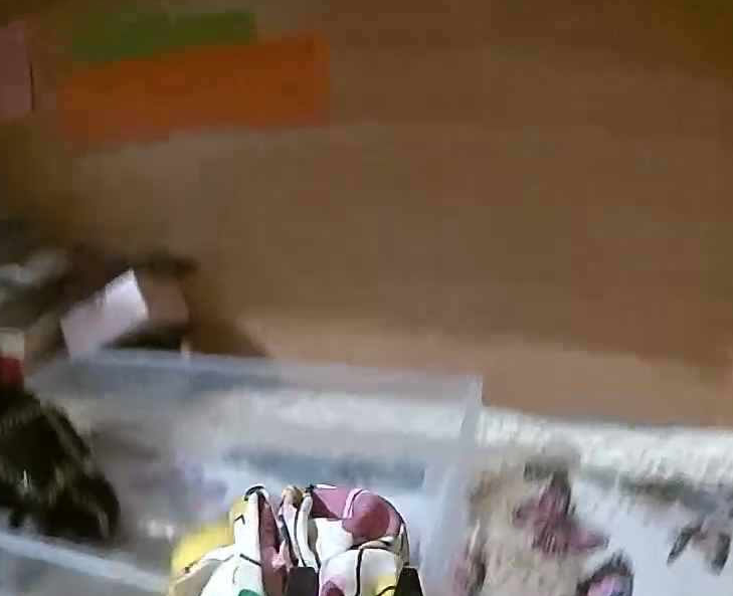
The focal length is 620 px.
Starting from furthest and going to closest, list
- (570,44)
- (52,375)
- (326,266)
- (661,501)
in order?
(326,266) → (570,44) → (52,375) → (661,501)

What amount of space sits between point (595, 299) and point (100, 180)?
1.248 feet

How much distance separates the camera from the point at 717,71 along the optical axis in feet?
1.168

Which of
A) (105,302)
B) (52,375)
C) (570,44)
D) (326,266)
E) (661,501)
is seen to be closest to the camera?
(661,501)

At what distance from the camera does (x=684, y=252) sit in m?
0.402

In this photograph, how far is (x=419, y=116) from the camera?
40.6 centimetres

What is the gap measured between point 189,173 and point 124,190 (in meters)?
0.057

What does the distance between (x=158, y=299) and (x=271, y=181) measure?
11.5 centimetres

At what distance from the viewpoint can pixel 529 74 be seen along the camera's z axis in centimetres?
38.5

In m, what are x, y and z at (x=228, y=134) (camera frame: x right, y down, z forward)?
(-0.096, -0.120, 0.429)

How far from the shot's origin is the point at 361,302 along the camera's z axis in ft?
1.495

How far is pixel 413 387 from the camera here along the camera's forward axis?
1.029ft

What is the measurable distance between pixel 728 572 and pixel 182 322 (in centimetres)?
39.6

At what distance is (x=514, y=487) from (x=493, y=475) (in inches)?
0.62

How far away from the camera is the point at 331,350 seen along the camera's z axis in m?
0.471

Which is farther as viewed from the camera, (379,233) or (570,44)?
(379,233)

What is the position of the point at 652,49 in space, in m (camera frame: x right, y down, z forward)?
(0.186, -0.175, 0.362)

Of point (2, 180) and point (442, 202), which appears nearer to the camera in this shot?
point (442, 202)

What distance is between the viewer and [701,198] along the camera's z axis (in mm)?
388

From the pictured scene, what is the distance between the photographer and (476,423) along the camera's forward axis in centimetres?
27.9

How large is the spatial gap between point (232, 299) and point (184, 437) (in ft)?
0.395

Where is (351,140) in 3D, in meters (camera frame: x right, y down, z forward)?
(-0.010, -0.109, 0.419)

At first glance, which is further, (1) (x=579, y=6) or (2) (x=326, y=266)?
(2) (x=326, y=266)
